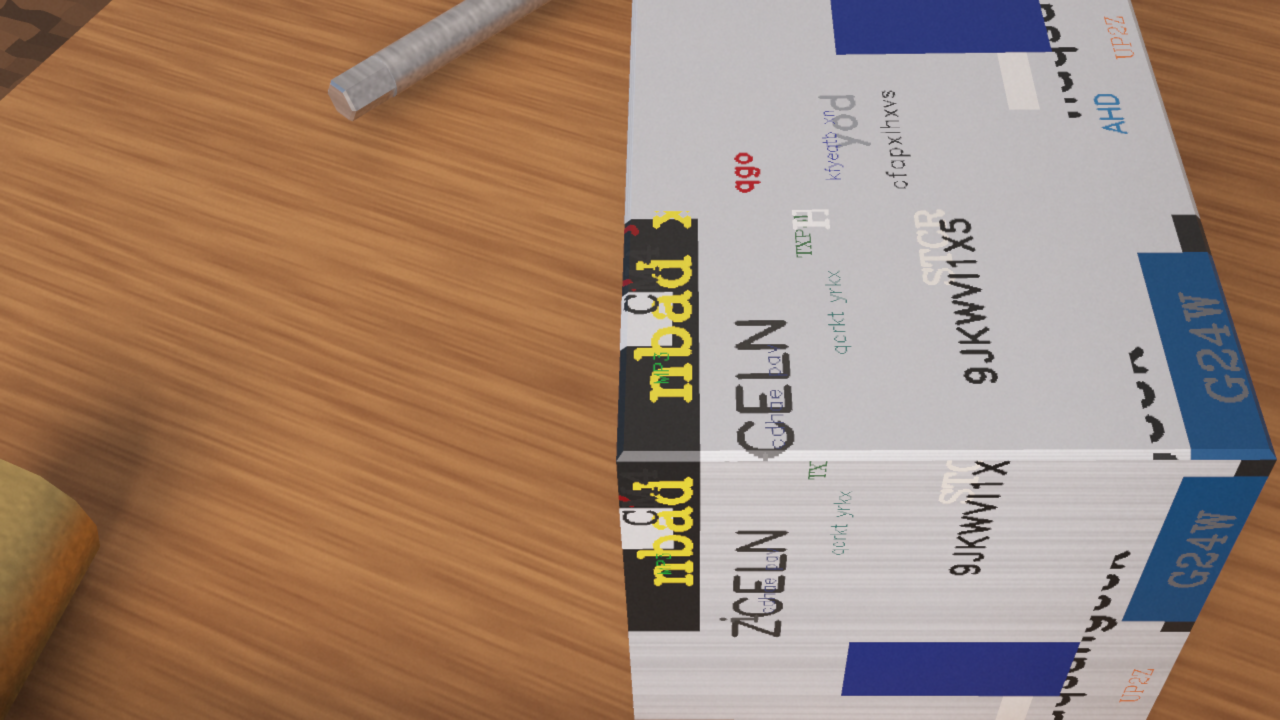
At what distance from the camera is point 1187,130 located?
276 mm

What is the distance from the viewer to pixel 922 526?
0.540ft

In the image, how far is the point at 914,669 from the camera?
7.46 inches

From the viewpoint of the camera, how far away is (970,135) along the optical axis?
186mm

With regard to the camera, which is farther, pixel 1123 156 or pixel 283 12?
pixel 283 12

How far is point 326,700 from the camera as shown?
206 millimetres

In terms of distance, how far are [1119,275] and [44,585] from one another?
0.144 meters

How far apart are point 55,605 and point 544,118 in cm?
12.9

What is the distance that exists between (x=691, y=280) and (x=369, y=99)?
0.399 ft

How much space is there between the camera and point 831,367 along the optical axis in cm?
16.3

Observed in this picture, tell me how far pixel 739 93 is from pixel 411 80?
0.103m

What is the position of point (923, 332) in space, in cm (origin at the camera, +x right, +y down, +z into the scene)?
(3.2, -0.3, 16.5)

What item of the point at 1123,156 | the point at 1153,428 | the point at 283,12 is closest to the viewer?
the point at 1153,428

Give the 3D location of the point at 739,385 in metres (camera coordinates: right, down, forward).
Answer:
(0.011, 0.003, 0.161)

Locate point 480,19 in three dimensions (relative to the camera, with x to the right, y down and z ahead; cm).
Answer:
(-3.0, -6.5, 28.3)

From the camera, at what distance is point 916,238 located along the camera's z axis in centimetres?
17.5

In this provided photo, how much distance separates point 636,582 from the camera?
0.573 ft

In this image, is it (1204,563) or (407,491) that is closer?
(1204,563)

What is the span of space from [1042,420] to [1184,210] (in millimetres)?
38

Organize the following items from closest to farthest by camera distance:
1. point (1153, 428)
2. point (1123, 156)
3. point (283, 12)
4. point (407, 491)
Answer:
1. point (1153, 428)
2. point (1123, 156)
3. point (407, 491)
4. point (283, 12)

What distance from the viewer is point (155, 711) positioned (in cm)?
20.5

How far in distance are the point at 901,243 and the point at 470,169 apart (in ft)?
0.393
